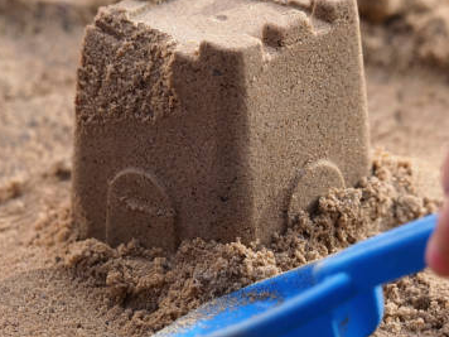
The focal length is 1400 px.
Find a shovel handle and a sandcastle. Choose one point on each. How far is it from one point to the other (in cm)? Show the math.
Shovel handle: at (418, 232), depth ≈ 44.8 cm
Sandcastle: at (215, 104), depth ≈ 49.5 cm
Difference in the image plane ≈ 8.1 cm
Depth difference = 49.5 − 44.8 = 4.7 cm
Total distance = √(difference in the image plane² + depth difference²) = √(8.1² + 4.7²) = 9.4 cm
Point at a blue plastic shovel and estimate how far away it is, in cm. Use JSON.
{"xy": [332, 297], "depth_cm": 45.0}
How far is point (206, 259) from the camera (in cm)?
51.3
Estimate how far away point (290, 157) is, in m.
0.519
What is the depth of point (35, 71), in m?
0.700
